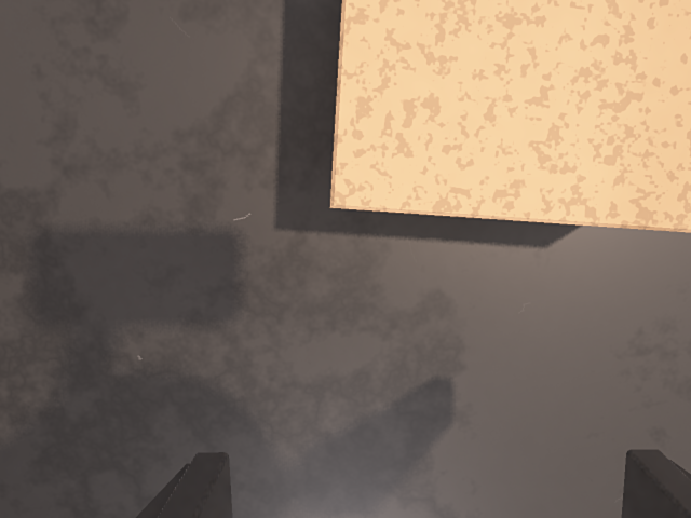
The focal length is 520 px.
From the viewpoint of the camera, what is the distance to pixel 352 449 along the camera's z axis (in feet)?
0.62

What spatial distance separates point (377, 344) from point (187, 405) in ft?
0.23

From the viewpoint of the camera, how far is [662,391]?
182 mm

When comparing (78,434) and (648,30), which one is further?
(78,434)

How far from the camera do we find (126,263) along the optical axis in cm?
17.9

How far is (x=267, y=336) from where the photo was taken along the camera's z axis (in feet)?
0.60

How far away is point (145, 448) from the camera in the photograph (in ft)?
0.63

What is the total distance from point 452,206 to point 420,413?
99 mm

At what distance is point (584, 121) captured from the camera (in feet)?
0.36

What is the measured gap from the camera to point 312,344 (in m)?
0.18

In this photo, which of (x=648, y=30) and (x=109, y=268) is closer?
(x=648, y=30)

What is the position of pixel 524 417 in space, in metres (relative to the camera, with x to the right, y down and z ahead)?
(0.065, 0.057, 0.185)

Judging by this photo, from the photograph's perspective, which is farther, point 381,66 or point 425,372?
point 425,372

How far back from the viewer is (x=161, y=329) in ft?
0.60

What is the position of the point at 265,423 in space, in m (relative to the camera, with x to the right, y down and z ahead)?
(-0.029, 0.059, 0.188)

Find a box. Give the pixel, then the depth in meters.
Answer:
[546,109], 0.109 meters

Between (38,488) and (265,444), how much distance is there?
8.5 cm

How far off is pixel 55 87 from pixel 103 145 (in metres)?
0.02
